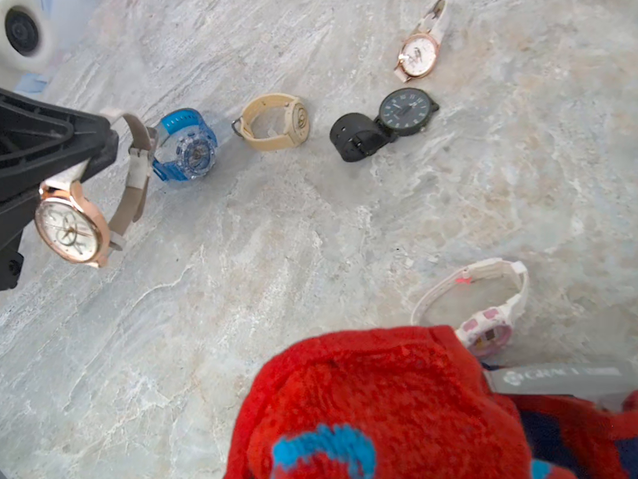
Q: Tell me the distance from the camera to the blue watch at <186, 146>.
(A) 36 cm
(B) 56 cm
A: A
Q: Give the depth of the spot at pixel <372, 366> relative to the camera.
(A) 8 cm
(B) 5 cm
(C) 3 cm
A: A
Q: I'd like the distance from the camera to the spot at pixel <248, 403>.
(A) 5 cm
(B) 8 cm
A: B
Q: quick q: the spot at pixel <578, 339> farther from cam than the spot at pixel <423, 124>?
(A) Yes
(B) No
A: B
